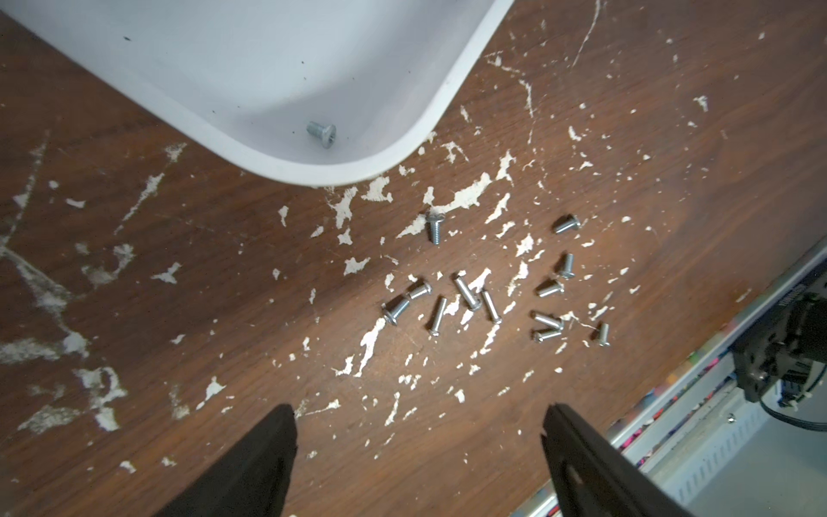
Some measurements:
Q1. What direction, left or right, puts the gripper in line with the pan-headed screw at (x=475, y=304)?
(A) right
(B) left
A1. A

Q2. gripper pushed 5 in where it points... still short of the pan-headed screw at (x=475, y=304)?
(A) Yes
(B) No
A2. B

